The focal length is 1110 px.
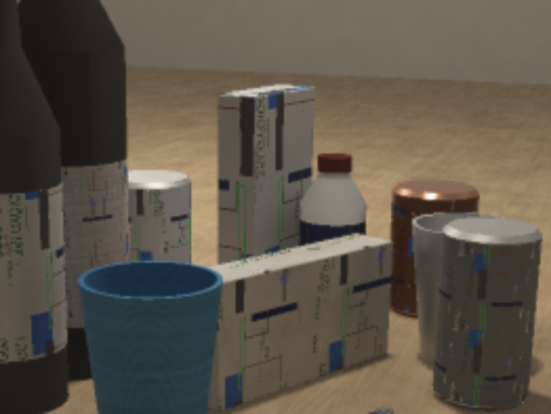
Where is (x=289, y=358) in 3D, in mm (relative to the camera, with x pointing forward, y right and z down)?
(776, 10, 107)

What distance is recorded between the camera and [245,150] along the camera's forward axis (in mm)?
911

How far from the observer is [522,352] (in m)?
0.741

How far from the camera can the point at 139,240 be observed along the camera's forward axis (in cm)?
95.8

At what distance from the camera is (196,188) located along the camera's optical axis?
152.9 centimetres

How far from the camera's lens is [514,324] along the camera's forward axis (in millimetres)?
731

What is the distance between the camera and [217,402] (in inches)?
28.85

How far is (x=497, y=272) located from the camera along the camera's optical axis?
722 millimetres

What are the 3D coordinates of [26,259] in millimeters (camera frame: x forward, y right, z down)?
(698, -158, 33)

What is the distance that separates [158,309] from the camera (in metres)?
0.595

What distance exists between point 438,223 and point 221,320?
226mm

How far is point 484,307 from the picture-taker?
0.727m

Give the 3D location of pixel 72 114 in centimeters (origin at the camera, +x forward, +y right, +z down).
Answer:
(75.0, -13.7, -6.2)

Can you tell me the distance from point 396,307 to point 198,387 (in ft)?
1.203
